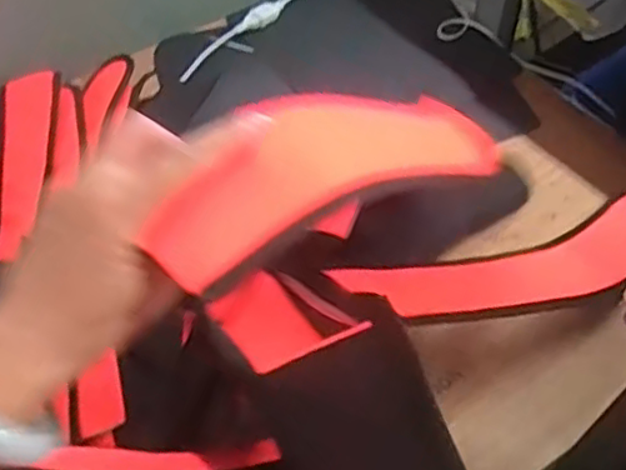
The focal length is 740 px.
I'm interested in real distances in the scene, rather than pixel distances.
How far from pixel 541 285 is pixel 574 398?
4.18 inches

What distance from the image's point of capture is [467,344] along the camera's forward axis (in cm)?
67.1

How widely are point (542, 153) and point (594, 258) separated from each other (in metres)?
0.195

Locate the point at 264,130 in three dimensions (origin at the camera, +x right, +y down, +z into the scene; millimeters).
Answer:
(-23, -49, 352)

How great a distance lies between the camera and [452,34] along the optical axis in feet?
3.080

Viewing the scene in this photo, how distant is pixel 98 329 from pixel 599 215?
56.3cm

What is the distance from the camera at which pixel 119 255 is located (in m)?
0.312

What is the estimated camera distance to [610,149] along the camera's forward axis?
807mm

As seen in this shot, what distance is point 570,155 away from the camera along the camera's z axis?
0.820m

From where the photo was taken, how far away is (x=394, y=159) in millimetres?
399

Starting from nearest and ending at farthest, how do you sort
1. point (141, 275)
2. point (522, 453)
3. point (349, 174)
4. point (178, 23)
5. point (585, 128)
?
point (141, 275)
point (349, 174)
point (522, 453)
point (585, 128)
point (178, 23)

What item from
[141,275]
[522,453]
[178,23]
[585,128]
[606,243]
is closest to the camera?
[141,275]

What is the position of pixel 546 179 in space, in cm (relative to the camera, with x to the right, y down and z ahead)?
(25.2, -6.0, 80.1)

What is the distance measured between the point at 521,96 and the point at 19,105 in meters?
0.574

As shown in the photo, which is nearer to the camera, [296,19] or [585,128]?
[585,128]

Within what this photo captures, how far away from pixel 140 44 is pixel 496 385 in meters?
0.598

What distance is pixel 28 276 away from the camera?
330 mm

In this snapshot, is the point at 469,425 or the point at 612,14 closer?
the point at 469,425

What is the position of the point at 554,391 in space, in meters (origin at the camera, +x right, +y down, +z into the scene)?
(0.209, 0.136, 0.643)

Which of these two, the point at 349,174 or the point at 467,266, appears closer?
the point at 349,174

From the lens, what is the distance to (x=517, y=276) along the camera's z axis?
62.4 centimetres

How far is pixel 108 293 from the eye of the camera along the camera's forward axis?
12.38 inches

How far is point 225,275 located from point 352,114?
0.147 metres
